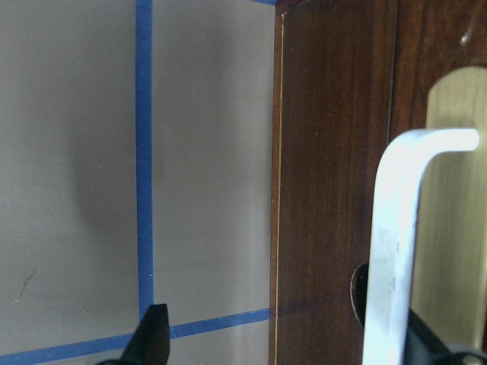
Input: I need the offset from my fingertips to the drawer at pixel (449, 46) along my own left/right, up/down and forward/back axes.
[a] 2.5 inches left / 4.4 inches down / 0.7 inches back [b] 2.5 inches left / 4.4 inches up / 0.7 inches back [c] 2.5 inches right / 4.4 inches down / 0.7 inches back [d] 2.5 inches right / 4.4 inches up / 0.7 inches back
Output: d
Input: In the image seen by the wrist camera, must the arm shift upward or downward to aim at the silver bar handle at pixel (392, 243)?
[a] up [b] down
Output: a
Input: is the silver bar handle at pixel (392, 243) more right than the gripper fingers
[a] No [b] Yes
Output: b
